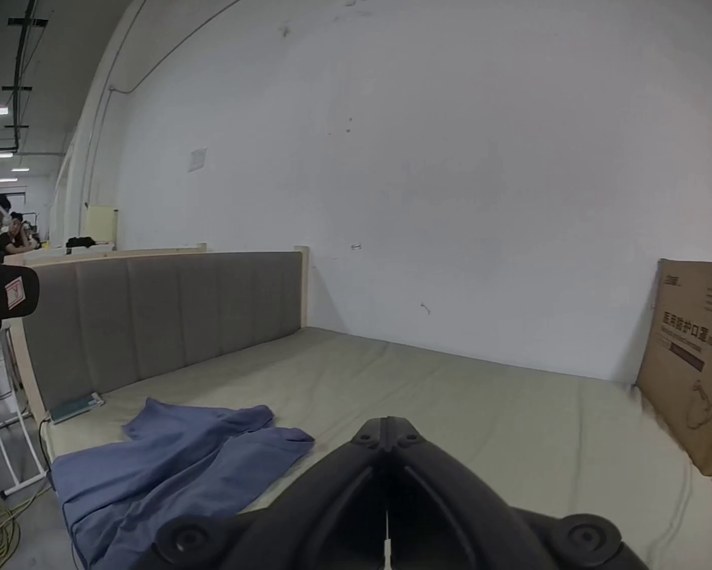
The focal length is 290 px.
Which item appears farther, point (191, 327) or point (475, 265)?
point (475, 265)

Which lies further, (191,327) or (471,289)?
(471,289)

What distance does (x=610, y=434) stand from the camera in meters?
0.45

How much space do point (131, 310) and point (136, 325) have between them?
4.5 cm

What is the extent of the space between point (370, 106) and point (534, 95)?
2.352ft

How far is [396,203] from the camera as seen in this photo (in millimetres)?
1150

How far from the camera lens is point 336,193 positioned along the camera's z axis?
1.28m

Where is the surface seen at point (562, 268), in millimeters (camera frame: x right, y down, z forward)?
(744, -71, 859)

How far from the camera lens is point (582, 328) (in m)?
0.83

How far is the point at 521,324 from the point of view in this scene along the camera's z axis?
94.4cm

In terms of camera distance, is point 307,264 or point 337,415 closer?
point 337,415

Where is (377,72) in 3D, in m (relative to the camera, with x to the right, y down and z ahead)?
(0.077, -1.020, 1.133)

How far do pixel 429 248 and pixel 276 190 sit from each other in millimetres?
872

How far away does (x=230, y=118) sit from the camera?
1634mm

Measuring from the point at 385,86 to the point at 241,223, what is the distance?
1.08 metres

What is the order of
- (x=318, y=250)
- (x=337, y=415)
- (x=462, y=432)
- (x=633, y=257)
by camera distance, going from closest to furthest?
(x=462, y=432) < (x=337, y=415) < (x=633, y=257) < (x=318, y=250)

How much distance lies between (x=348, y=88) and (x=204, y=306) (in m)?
1.18

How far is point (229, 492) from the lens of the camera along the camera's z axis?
33.5 cm

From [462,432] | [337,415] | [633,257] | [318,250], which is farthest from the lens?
[318,250]

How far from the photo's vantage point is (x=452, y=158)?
3.352ft

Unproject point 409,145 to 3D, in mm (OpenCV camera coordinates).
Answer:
(214, -587, 1099)

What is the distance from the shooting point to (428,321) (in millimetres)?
1122

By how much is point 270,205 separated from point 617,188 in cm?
160.6
